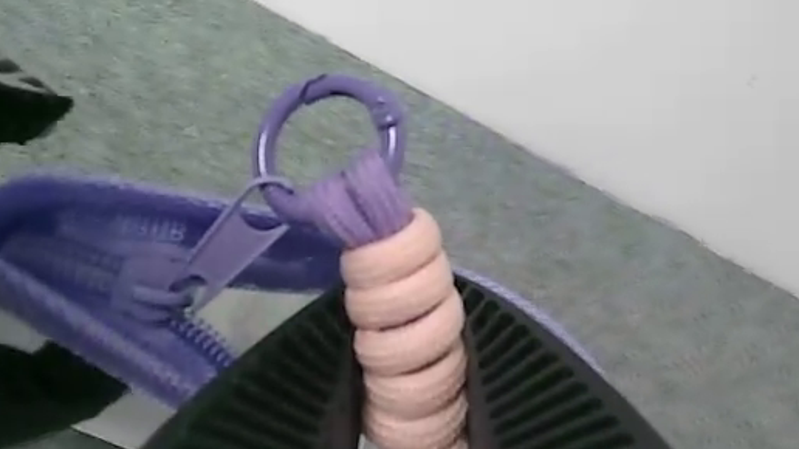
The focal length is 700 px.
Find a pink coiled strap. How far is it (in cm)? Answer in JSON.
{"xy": [406, 356], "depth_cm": 9.8}
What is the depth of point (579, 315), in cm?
43.0
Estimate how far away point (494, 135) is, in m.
0.533
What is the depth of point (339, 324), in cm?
10.6
